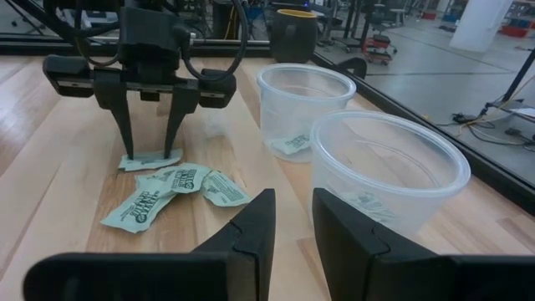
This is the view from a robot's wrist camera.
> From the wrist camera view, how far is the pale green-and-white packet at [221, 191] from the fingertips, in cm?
About 16.4 centimeters.
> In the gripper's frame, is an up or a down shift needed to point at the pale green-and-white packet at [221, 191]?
Down.
